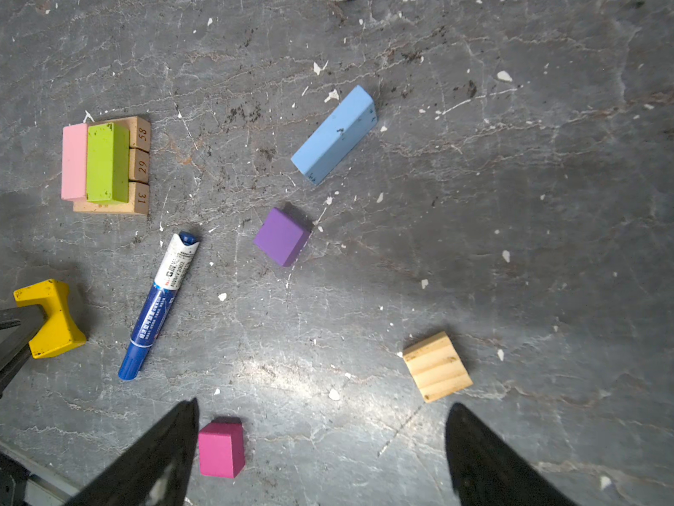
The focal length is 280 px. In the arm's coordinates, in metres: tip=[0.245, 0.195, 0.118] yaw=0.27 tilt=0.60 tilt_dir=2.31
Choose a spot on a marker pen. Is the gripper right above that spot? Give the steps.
Marker pen: at (160, 302)
Where the gripper would land: (365, 340)
Offset right in the picture: about -0.162 m
Offset up in the picture: about 0.023 m
Picture right, in the arm's axes = (cos(yaw), sin(yaw)) = (cos(0.27), sin(0.27)) = (0.964, 0.267)
Picture up, in the arm's axes = (-sin(yaw), cos(yaw)) = (-0.267, 0.964)
Move = offset right * picture right + offset up * picture up = -0.162 * (0.964, 0.267) + 0.023 * (-0.267, 0.964) = (-0.162, -0.021) m
Target = tip + move = (0.245, 0.195) + (-0.162, -0.021) = (0.083, 0.174) m
Length of the move = sqrt((-0.162)^2 + (-0.021)^2) = 0.163 m
Lined up (within 0.02 m)? 0.163 >= 0.02, so no
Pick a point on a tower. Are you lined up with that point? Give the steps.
Tower: at (110, 167)
Where the gripper would land: (365, 340)
Offset right in the picture: about -0.203 m
Offset up in the picture: about 0.126 m
Picture right, in the arm's axes = (cos(yaw), sin(yaw)) = (cos(0.27), sin(0.27)) = (0.964, 0.267)
Picture up, in the arm's axes = (-sin(yaw), cos(yaw)) = (-0.267, 0.964)
Move = offset right * picture right + offset up * picture up = -0.203 * (0.964, 0.267) + 0.126 * (-0.267, 0.964) = (-0.229, 0.067) m
Target = tip + move = (0.245, 0.195) + (-0.229, 0.067) = (0.016, 0.262) m
Length of the move = sqrt((-0.229)^2 + 0.067^2) = 0.239 m
Lined up (within 0.02 m)? 0.239 >= 0.02, so no
